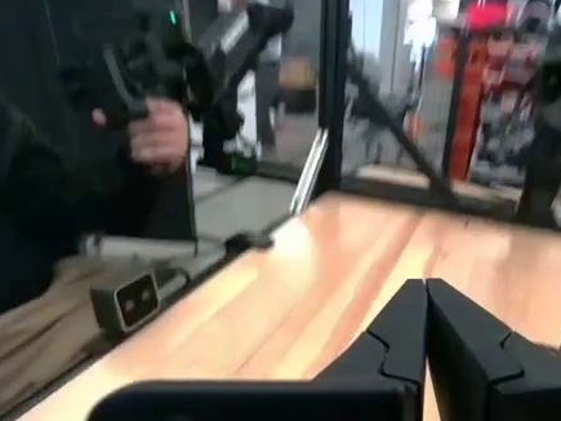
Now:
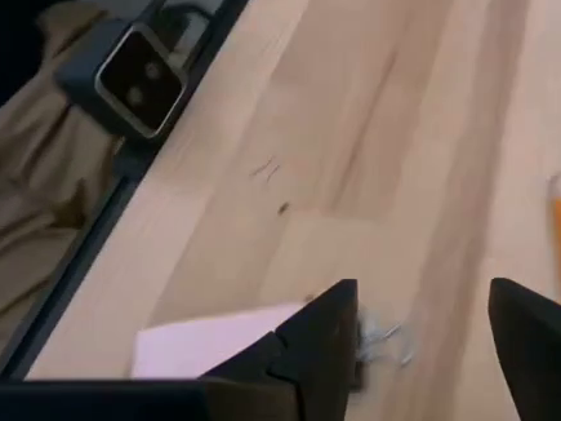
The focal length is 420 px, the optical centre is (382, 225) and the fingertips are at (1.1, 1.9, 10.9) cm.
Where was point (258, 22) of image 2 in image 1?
[216, 286]
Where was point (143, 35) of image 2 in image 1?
[151, 276]
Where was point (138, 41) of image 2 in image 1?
[145, 279]
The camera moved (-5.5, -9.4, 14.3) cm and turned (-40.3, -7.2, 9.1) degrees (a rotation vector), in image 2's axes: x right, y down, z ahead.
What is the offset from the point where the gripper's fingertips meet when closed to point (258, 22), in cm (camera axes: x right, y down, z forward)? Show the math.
Match in image 1: (216, 286)
Lens distortion: small, but the parallax is too slight for a reliable depth
Depth: about 26.9 cm
Right of the camera = (x - centre x) * depth / focal length = (258 - 382) * 26.9 / 420 = -7.9 cm
Down from the camera = (y - centre y) * depth / focal length = (22 - 225) * 26.9 / 420 = -13.0 cm
Offset = (right, down, depth) - fingertips = (-7.9, -13.0, 26.9) - (1.1, 1.9, 10.9) = (-9.0, -14.9, 16.0) cm
Would closing now pinch that exact spot? no
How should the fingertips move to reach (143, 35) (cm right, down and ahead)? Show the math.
Match in image 1: (151, 276)
Lens distortion: small, but the parallax is too slight for a reliable depth
Depth: about 20.7 cm
Right of the camera: about -11.9 cm
Down from the camera: about -9.5 cm
Offset = (right, down, depth) - fingertips = (-11.9, -9.5, 20.7) - (1.1, 1.9, 10.9) = (-13.0, -11.4, 9.8) cm
Would closing now pinch that exact spot? no
